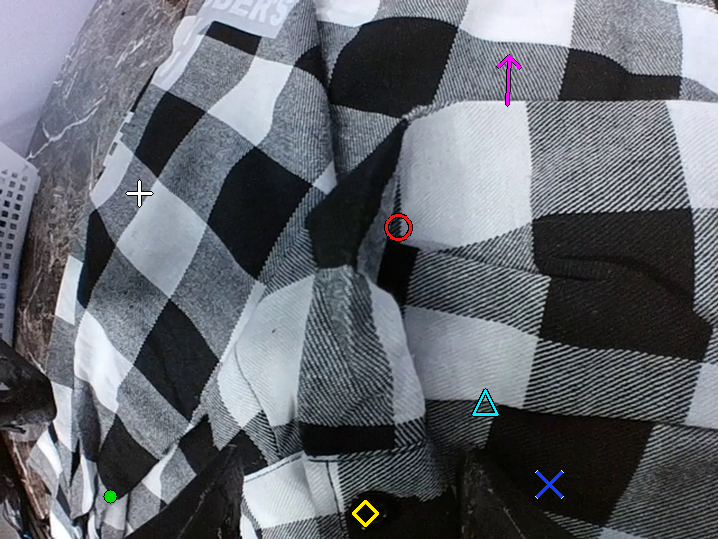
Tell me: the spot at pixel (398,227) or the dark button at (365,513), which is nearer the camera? the dark button at (365,513)
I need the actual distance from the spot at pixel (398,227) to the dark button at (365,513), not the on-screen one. 7.5 centimeters
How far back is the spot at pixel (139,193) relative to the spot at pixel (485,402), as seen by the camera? 7.0 centimeters
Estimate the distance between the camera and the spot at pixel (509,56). 10.6 centimeters
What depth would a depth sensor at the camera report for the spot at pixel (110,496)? 14.2 centimeters
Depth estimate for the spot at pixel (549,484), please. 7.4 centimeters
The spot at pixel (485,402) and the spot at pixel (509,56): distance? 10.6 centimeters
